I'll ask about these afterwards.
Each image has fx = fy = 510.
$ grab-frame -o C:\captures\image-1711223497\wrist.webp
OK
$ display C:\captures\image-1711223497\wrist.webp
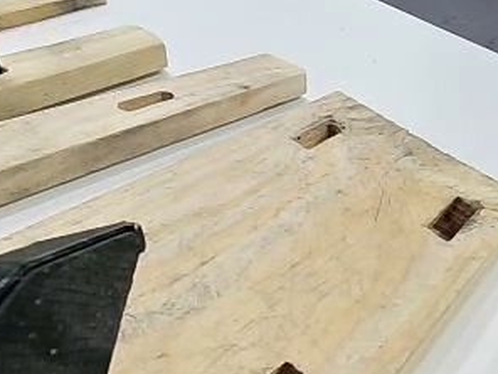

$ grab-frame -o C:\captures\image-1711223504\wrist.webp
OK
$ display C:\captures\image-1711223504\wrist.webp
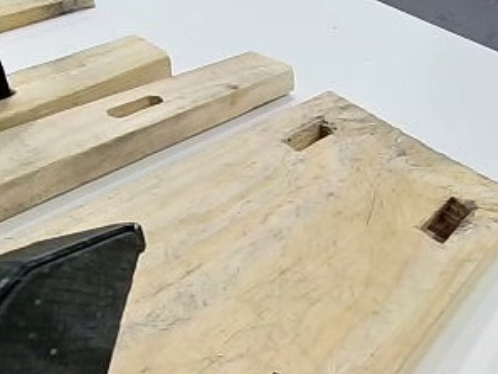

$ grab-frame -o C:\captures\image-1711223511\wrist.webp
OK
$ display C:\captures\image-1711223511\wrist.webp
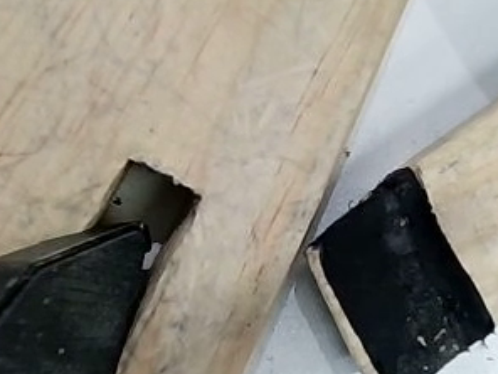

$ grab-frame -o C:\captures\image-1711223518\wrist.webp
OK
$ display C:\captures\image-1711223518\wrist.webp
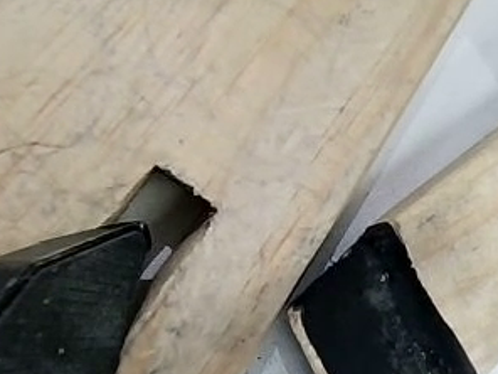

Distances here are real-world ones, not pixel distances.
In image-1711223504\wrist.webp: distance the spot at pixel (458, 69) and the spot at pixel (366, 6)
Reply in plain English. The distance of the spot at pixel (458, 69) from the spot at pixel (366, 6) is about 0.134 m.
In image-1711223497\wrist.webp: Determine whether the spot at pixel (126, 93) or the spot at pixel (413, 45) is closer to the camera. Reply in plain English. Comparing the spot at pixel (126, 93) and the spot at pixel (413, 45), the smaller distance from the camera belongs to the spot at pixel (126, 93).
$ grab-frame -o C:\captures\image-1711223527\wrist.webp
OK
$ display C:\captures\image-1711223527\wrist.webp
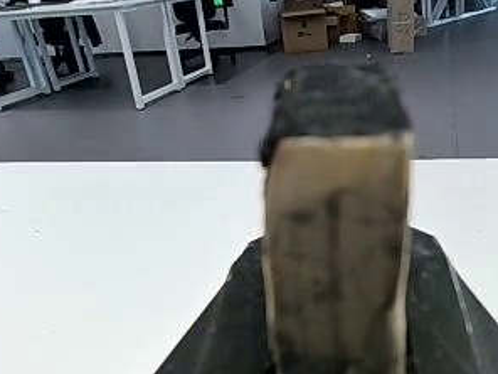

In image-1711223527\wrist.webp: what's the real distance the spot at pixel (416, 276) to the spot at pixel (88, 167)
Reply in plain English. As the crow flies, the spot at pixel (416, 276) to the spot at pixel (88, 167) is 0.365 m.
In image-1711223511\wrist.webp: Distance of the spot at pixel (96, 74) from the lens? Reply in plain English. The spot at pixel (96, 74) appears at a camera distance of 0.104 m.
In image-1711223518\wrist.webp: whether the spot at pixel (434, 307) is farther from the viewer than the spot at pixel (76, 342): Yes.
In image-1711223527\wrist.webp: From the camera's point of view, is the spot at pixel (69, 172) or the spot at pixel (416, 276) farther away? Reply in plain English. Of the spot at pixel (416, 276) and the spot at pixel (69, 172), the camera is farther from the spot at pixel (69, 172).
